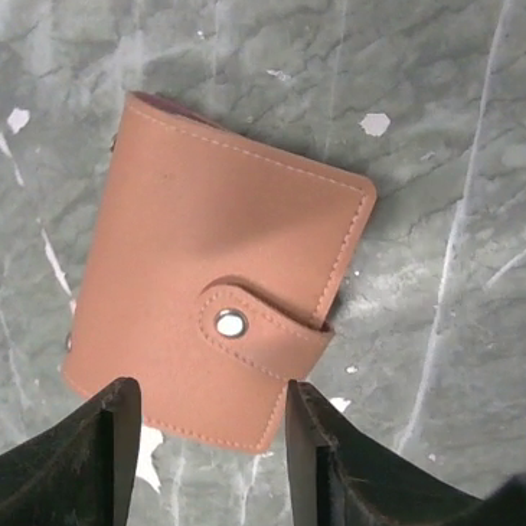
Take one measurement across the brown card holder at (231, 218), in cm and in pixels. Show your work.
Actual size: about 7.6 cm
Edge pixels: (93, 242), (325, 315)
Apparent size = sqrt((325 - 93)^2 + (315 - 242)^2) = 243 px
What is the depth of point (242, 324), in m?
0.190
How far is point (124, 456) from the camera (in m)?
0.130
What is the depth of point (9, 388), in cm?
25.5
